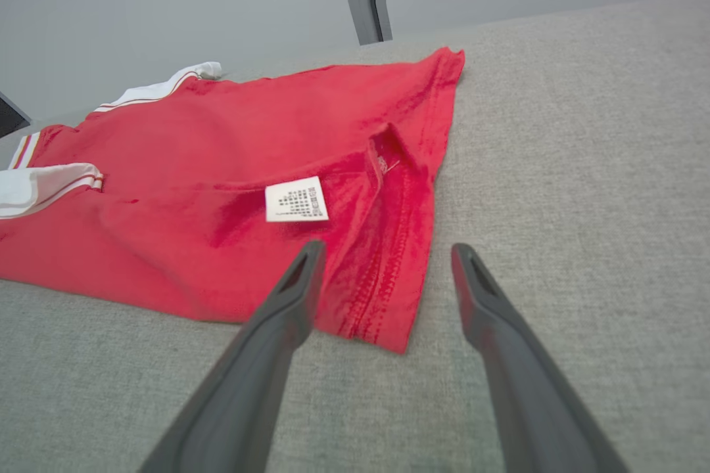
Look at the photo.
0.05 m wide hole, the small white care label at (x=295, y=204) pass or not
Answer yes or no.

Yes

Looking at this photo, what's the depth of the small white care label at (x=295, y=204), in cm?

15.5 cm

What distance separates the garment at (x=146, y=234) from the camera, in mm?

181 mm

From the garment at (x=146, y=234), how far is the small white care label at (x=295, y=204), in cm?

9.9 cm

